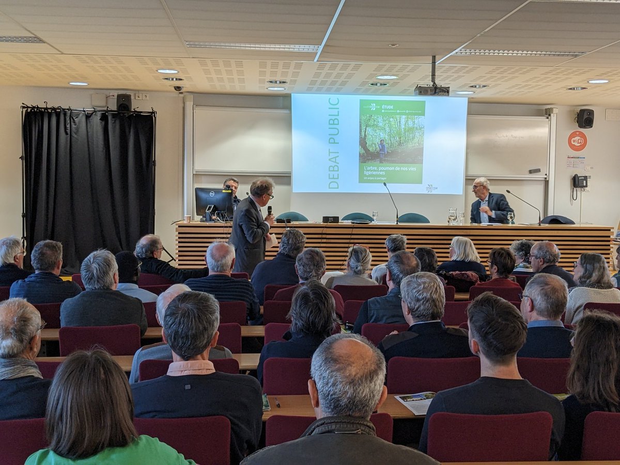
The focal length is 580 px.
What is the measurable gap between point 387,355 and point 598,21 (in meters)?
4.28

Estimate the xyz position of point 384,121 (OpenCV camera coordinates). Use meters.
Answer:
(1.24, -1.85, 9.78)

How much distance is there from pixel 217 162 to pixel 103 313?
253 inches

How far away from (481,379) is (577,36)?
5.10m

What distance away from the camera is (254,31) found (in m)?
5.92

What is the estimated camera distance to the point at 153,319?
4023mm

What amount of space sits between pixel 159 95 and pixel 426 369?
830 cm

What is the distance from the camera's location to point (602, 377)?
2.07 m

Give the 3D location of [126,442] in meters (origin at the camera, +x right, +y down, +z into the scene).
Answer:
(-0.44, 0.51, 1.41)

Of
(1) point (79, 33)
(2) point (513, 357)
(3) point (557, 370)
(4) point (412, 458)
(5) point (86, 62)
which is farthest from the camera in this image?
(5) point (86, 62)

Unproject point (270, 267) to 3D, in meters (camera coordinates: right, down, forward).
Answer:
(-0.33, 0.29, 4.91)

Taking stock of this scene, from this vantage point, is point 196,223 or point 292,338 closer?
point 292,338

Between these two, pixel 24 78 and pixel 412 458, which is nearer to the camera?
pixel 412 458

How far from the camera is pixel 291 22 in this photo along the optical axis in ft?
18.2

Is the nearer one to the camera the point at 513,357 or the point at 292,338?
the point at 513,357

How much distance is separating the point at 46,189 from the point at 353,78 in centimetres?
517

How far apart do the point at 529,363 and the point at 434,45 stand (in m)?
4.60

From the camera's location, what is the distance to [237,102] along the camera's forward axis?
9.84 metres

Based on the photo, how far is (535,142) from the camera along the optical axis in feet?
34.3

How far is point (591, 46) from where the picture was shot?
635 centimetres

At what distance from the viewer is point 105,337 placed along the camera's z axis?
3.12 metres

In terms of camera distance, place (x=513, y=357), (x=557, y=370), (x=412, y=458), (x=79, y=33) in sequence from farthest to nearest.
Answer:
(x=79, y=33), (x=557, y=370), (x=513, y=357), (x=412, y=458)

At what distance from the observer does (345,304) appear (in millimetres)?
4039
